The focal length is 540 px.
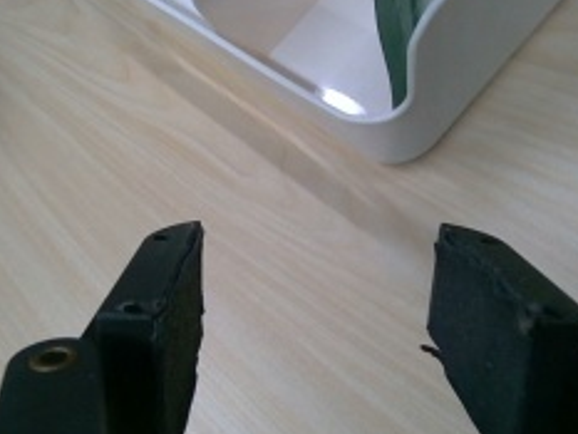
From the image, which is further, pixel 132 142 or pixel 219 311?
pixel 132 142

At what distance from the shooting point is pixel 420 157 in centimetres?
23.8

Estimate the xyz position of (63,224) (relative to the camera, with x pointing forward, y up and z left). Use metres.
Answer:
(0.294, -0.004, 0.126)

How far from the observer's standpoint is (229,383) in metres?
0.228

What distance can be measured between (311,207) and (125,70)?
158mm

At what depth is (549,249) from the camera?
20.6 cm

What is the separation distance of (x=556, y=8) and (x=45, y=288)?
0.283m

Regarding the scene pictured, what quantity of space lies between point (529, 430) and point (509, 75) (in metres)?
0.199

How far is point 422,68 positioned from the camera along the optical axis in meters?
0.169

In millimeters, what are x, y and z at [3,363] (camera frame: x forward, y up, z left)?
(271, -76, 148)

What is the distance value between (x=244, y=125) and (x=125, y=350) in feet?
0.714

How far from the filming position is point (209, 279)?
25.1 cm

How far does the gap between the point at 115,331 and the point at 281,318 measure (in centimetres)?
16.6

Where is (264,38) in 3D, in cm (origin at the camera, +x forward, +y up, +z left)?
(27.4, 9.1, 1.3)

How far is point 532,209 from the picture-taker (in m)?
0.214

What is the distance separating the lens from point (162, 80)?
310 mm

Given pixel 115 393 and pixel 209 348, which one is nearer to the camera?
pixel 115 393

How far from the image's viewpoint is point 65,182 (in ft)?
1.004

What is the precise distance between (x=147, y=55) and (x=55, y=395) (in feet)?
0.962

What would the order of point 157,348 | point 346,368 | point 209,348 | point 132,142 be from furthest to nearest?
1. point 132,142
2. point 209,348
3. point 346,368
4. point 157,348

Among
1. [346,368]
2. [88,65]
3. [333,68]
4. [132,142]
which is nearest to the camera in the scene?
[346,368]

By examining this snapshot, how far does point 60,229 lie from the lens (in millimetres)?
294

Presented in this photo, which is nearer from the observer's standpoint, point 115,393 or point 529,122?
point 115,393
